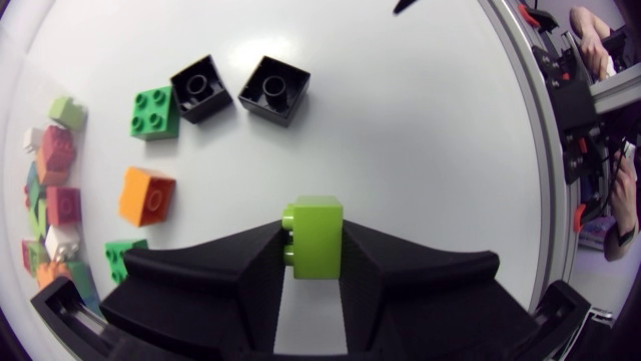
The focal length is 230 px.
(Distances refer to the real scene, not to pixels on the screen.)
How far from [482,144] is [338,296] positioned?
0.548ft

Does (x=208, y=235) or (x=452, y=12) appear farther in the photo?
(x=452, y=12)

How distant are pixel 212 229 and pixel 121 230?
8.4cm

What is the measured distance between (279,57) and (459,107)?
0.149 meters

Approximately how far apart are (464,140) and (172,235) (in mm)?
228

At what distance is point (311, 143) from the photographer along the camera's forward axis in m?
0.143

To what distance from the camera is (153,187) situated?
110 millimetres

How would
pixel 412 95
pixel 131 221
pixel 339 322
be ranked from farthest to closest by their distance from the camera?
pixel 412 95
pixel 339 322
pixel 131 221

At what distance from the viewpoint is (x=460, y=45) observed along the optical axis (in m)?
0.166

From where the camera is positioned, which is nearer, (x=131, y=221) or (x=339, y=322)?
(x=131, y=221)

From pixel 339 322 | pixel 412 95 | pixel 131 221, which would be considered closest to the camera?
pixel 131 221

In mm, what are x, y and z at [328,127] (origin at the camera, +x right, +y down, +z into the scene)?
(11, -23, 145)

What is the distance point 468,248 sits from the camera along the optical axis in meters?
0.143

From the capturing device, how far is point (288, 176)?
13.9cm

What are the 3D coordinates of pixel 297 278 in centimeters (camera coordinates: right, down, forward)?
(-0.5, 4.7, 8.5)

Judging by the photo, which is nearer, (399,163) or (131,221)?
(131,221)

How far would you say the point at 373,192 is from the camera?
14.2 centimetres

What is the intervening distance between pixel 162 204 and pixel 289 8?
0.579 feet

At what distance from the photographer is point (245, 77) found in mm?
145

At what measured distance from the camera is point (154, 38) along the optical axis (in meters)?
0.144

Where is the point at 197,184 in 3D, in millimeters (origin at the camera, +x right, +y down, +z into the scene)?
(-73, 13, 134)

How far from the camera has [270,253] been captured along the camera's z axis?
0.068 metres

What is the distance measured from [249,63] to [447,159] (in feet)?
0.529
